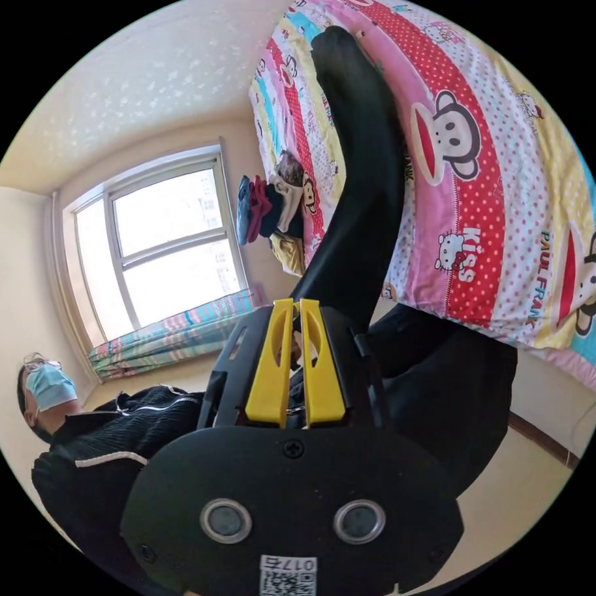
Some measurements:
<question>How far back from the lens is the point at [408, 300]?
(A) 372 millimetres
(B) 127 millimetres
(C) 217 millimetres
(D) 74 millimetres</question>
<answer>A</answer>
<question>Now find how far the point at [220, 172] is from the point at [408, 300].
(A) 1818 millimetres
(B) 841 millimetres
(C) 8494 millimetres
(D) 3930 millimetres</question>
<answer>A</answer>
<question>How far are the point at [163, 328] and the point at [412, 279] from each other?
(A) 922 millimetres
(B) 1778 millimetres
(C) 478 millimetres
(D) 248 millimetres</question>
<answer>B</answer>
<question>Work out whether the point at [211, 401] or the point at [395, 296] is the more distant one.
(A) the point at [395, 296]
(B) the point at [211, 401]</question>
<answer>A</answer>
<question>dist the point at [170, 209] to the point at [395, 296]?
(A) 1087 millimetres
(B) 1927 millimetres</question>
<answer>B</answer>
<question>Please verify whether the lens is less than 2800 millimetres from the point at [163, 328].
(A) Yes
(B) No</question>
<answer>A</answer>
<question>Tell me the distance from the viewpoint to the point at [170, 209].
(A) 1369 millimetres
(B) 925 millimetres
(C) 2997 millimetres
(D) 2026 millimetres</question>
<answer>A</answer>
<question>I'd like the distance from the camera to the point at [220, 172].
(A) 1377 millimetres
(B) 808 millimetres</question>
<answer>A</answer>
